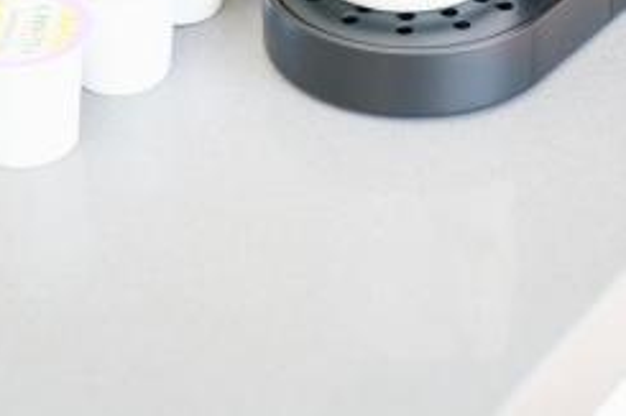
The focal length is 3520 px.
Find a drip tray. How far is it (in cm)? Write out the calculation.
Position in the image: (438, 39)
Endpoints: (269, 54), (611, 14)
Size in the image = √((611 − 269)² + (54 − 14)²) = 344 px
Actual size ≈ 12.4 cm
Depth = focal length × actual size / size in the image = 3520 × 12.4 / 344 = 126.9 cm
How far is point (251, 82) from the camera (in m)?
1.291
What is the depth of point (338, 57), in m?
1.257
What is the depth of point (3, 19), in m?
1.260
